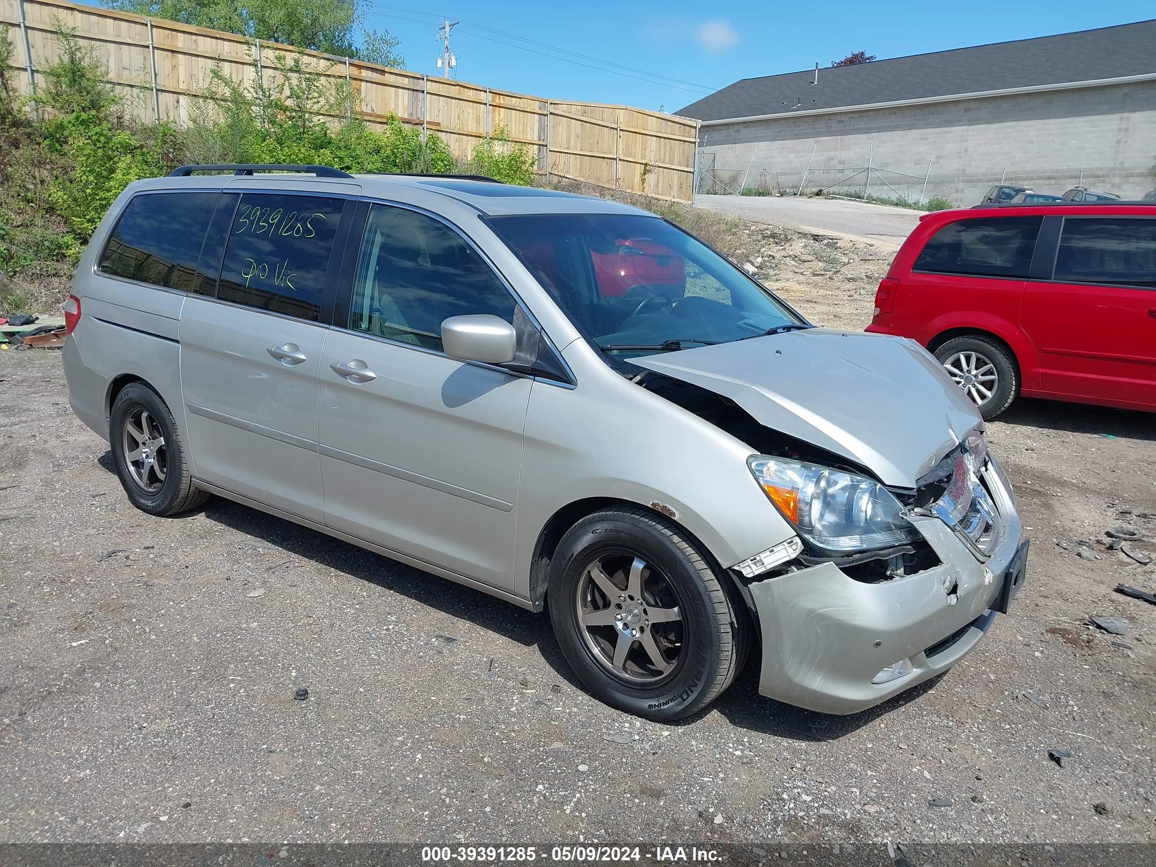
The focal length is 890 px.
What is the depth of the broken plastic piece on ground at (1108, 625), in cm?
420.3
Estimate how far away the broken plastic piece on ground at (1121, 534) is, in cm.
537.5
